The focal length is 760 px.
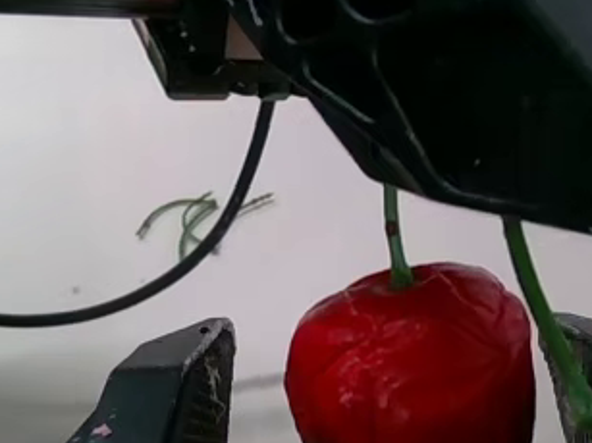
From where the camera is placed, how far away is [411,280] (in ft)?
0.274

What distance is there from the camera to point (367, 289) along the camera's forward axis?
0.084 meters

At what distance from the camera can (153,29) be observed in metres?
0.108

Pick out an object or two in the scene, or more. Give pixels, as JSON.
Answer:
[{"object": "stem", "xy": [396, 234]}]

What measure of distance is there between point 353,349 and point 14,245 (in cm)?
33.5

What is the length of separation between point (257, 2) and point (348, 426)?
0.142 ft

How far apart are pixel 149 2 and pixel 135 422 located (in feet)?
0.193

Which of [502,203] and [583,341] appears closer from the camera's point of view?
[502,203]

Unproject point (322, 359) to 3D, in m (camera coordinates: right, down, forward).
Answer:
(0.003, 0.014, 0.077)

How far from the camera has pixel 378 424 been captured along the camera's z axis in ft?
0.237

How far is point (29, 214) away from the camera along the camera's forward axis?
0.395 metres

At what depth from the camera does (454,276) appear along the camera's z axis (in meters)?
0.084

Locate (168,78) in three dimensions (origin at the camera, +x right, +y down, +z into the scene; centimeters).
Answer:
(-1.8, -2.0, 11.1)

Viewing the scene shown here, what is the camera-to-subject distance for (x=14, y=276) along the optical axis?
0.362 metres

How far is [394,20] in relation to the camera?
62mm
